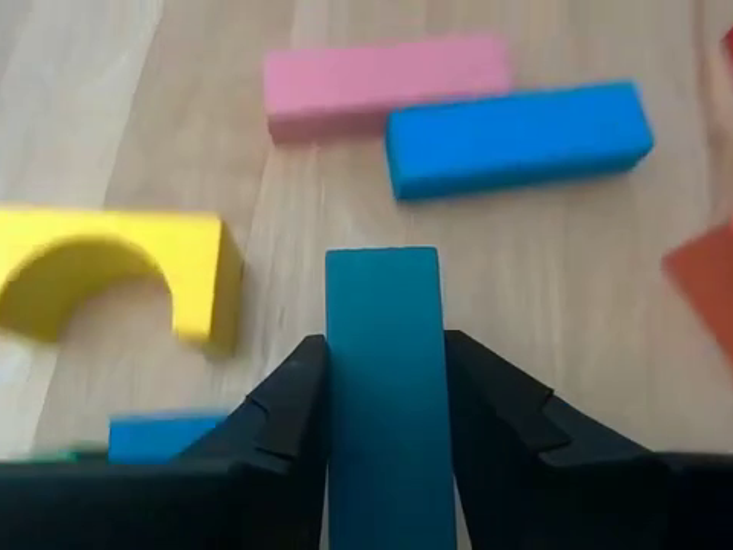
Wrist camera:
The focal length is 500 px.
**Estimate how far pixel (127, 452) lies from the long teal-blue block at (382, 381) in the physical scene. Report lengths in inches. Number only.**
2.3

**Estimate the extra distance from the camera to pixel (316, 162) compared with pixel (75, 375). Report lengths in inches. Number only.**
1.0

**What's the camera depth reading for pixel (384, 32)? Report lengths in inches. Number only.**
6.9

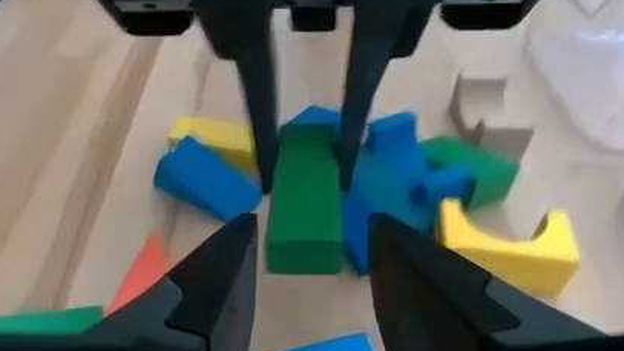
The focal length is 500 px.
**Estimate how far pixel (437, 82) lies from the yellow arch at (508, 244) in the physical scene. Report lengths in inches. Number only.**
6.9

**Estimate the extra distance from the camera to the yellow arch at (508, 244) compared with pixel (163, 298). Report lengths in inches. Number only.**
7.0

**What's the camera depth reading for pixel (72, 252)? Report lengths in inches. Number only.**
10.5

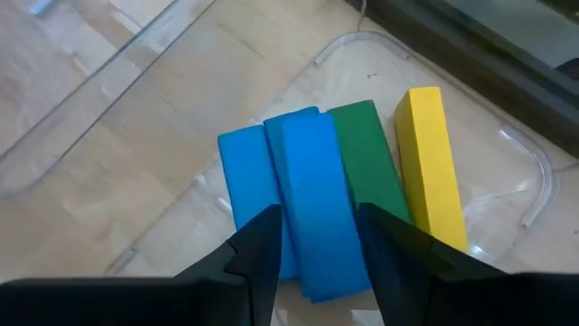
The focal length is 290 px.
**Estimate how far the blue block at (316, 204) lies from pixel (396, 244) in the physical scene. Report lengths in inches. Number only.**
2.2

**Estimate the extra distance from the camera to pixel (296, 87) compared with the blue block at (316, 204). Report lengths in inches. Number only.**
1.9

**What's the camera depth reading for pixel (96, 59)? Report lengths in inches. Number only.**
7.3

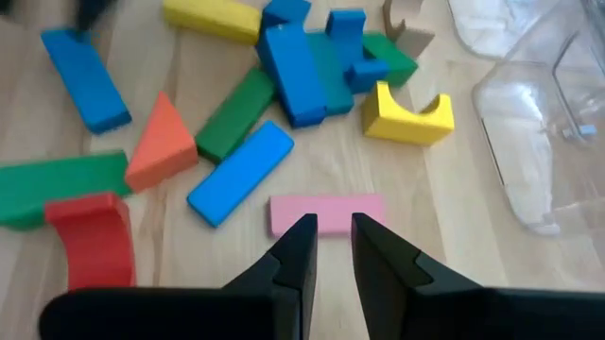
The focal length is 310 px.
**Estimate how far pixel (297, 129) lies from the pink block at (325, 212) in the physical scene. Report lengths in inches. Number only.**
2.6

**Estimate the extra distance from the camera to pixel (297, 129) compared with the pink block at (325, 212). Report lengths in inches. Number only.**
1.2

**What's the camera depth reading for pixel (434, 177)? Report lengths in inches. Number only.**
9.5

